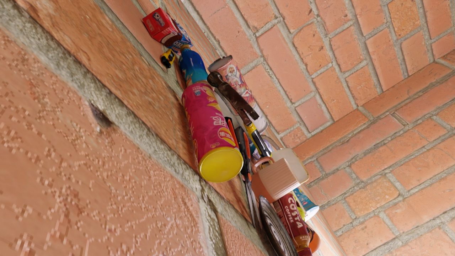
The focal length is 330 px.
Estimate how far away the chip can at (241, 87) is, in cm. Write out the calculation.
Edges: (219, 57), (261, 133)
Physical span parallel to the image plane ≈ 22.2 cm
Span in the image = √((261 - 219)² + (133 - 57)²) = 87 px
Depth = focal length · physical span / span in the image = 330 · 22.2 / 87 = 84.2 cm
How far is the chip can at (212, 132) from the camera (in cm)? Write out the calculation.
Edges: (188, 86), (229, 180)
Physical span parallel to the image plane ≈ 18.4 cm
Span in the image = √((229 - 188)² + (180 - 86)²) = 103 px
Depth = focal length · physical span / span in the image = 330 · 18.4 / 103 = 59.0 cm
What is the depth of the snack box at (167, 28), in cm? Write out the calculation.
Edges: (154, 10), (191, 47)
Physical span parallel to the image plane ≈ 13.9 cm
Span in the image = √((191 - 154)² + (47 - 10)²) = 52 px
Depth = focal length · physical span / span in the image = 330 · 13.9 / 52 = 88.2 cm
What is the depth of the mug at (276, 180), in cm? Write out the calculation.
Edges: (254, 193), (291, 171)
Physical span parallel to the image plane ≈ 10.7 cm
Span in the image = √((291 - 254)² + (193 - 171)²) = 43 px
Depth = focal length · physical span / span in the image = 330 · 10.7 / 43 = 82.1 cm
